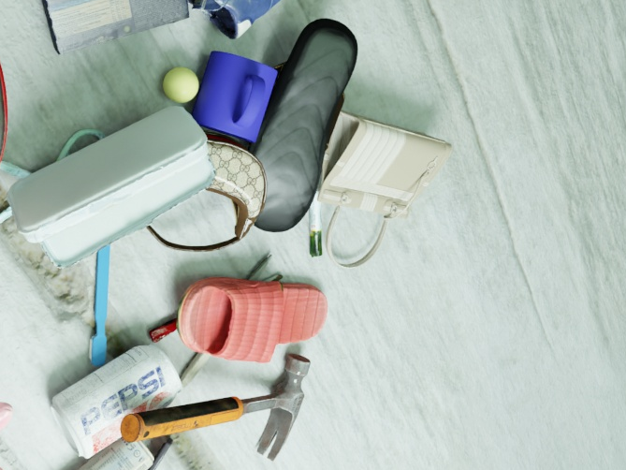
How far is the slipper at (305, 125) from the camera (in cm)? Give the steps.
Edges: (330, 18), (266, 230)
Real span across the view ≈ 26.6 cm
Span in pixels = √((330 - 266)² + (230 - 18)²) = 221 px
Focal length ≈ 860 px
Distance from the camera = focal length · real span / span in pixels = 860 · 26.6 / 221 = 103.5 cm
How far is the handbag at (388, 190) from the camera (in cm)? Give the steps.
Edges: (395, 127), (352, 267)
Real span across the view ≈ 19.3 cm
Span in pixels = √((395 - 352)² + (267 - 127)²) = 146 px
Distance from the camera = focal length · real span / span in pixels = 860 · 19.3 / 146 = 113.7 cm
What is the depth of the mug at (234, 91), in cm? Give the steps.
Edges: (245, 57), (221, 133)
Real span across the view ≈ 8.9 cm
Span in pixels = √((245 - 221)² + (133 - 57)²) = 80 px
Distance from the camera = focal length · real span / span in pixels = 860 · 8.9 / 80 = 95.7 cm
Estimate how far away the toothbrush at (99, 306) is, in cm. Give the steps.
Edges: (102, 248), (98, 367)
Real span across the view ≈ 13.7 cm
Span in pixels = √((102 - 98)² + (367 - 248)²) = 119 px
Distance from the camera = focal length · real span / span in pixels = 860 · 13.7 / 119 = 99.0 cm
